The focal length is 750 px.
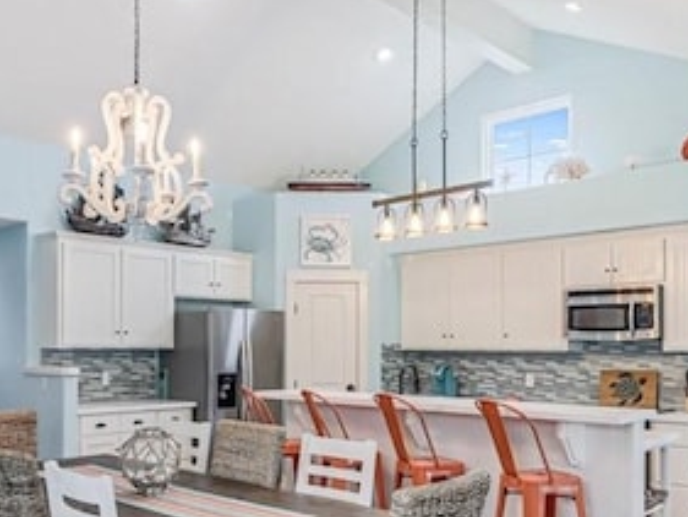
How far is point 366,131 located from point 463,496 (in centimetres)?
591

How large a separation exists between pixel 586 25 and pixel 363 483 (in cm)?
430

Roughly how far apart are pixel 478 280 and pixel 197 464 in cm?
352

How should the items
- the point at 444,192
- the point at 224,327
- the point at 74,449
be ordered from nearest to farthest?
1. the point at 444,192
2. the point at 74,449
3. the point at 224,327

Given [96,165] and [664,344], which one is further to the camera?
[664,344]

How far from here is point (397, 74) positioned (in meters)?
7.06

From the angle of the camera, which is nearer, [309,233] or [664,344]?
[664,344]

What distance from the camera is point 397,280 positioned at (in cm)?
725

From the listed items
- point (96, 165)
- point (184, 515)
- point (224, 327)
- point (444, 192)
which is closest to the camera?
point (184, 515)

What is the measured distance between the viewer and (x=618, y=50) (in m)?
6.45

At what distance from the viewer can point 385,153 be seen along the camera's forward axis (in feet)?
25.9

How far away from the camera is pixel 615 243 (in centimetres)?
591

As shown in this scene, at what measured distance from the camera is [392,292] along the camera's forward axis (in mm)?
7226

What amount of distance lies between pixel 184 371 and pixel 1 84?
8.59ft

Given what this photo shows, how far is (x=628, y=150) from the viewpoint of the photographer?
6337 millimetres

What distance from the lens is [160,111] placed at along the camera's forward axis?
3.70 metres

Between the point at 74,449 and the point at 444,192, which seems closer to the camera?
the point at 444,192

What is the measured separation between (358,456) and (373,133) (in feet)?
16.5

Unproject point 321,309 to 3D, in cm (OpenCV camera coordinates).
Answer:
(-22, 50, 702)

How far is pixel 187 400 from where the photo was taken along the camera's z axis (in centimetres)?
622

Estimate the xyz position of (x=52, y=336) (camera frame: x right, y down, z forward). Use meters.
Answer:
(-2.28, 0.62, 5.69)

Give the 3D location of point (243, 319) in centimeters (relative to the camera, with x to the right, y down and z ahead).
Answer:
(-88, 55, 646)

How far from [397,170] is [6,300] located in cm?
394
